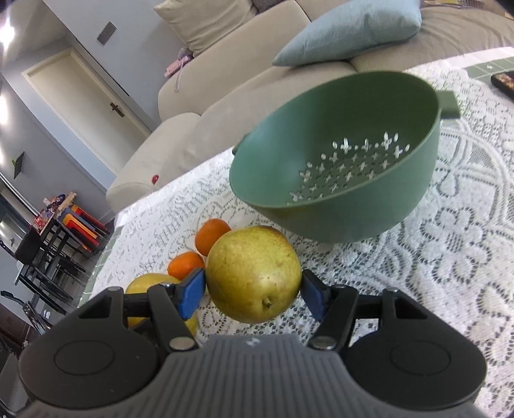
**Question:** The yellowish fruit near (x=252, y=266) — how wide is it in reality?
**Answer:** About 0.052 metres.

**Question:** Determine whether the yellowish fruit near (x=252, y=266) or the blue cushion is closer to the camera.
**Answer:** The yellowish fruit.

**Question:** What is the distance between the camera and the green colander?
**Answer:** About 0.268 metres.

